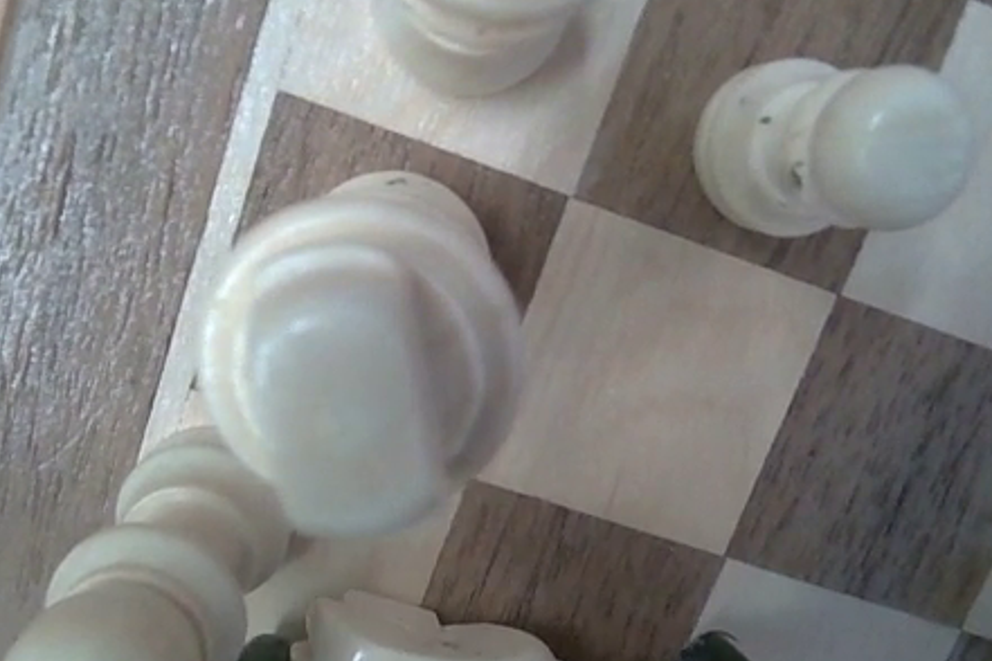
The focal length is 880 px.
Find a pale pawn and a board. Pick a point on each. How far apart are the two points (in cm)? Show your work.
Pale pawn: pixel (808, 147), depth ≈ 6.5 cm
Board: pixel (894, 459), depth ≈ 9.4 cm
Offset in the image plane ≈ 3.3 cm
Depth offset = 9.4 - 6.5 = 2.9 cm
Straight-line distance = √(offset in the image plane² + depth offset²) = √(3.3² + 2.9²) = 4.4 cm
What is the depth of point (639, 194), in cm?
8.6
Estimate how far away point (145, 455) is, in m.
0.09
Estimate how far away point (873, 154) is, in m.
0.06
